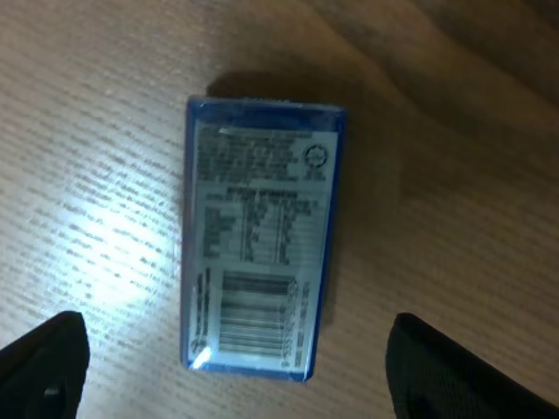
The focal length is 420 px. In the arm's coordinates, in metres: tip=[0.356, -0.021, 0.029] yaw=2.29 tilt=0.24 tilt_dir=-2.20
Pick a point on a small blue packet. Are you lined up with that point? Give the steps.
Small blue packet: pixel (261, 237)
Going straight down, the gripper lands at: (233, 293)
Gap right in the picture ≈ 0.007 m
Gap up in the picture ≈ 0.016 m
Picture right, in the arm's axes = (cos(yaw), sin(yaw)) = (cos(2.29), sin(2.29)) = (-0.659, 0.752)
Picture up, in the arm's axes = (-sin(yaw), cos(yaw)) = (-0.752, -0.659)
Move = gap right × picture right + gap up × picture up = 0.007 × (-0.659, 0.752) + 0.016 × (-0.752, -0.659) = (-0.017, -0.005) m
Target = tip + move = (0.356, -0.021) + (-0.017, -0.005) = (0.339, -0.026) m
Length of the move = √((-0.017)² + (-0.005)²) = 0.018 m
Lined up (within 0.02 m)? 0.018 < 0.02, so yes
